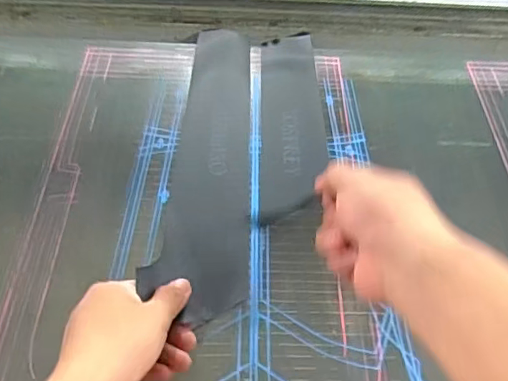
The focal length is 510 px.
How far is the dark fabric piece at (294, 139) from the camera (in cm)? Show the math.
Endpoints: (293, 36), (293, 211)
True size ≈ 20.5 cm
Size in pixels = 211 - 36 = 175 px
Depth = focal length × true size / size in pixels = 510 × 20.5 / 175 = 59.7 cm
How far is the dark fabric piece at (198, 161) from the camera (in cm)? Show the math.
Endpoints: (200, 33), (198, 325)
True size ≈ 31.0 cm
Size in pixels = √((200 - 198)² + (325 - 33)²) = 292 px
Depth = focal length × true size / size in pixels = 510 × 31.0 / 292 = 54.1 cm
